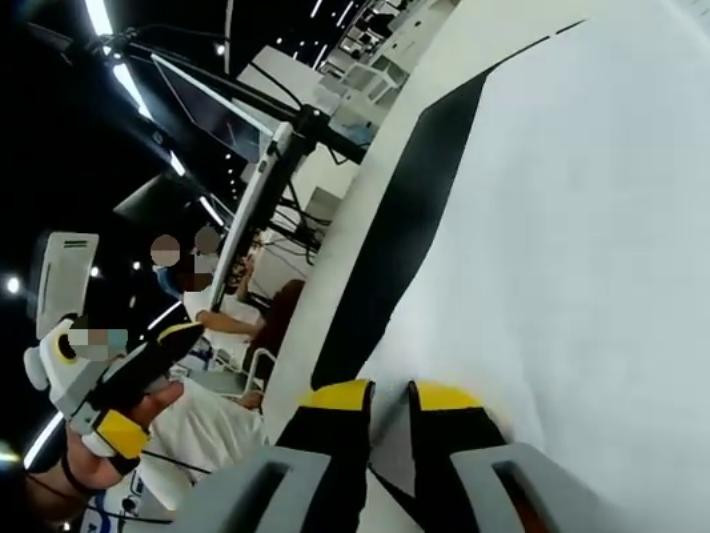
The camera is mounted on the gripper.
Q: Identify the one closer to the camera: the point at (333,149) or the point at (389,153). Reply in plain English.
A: I'd say the point at (389,153).
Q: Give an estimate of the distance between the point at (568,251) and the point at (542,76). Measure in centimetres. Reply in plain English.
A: Estimated: 12.8 centimeters.
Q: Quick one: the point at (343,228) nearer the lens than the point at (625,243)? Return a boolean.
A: False
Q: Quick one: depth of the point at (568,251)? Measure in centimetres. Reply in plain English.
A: That's 7.6 centimeters.
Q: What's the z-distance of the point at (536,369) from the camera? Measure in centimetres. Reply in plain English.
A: It's 7.1 centimeters away.
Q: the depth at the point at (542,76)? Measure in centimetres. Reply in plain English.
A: The camera is 11.6 centimeters from the point at (542,76).
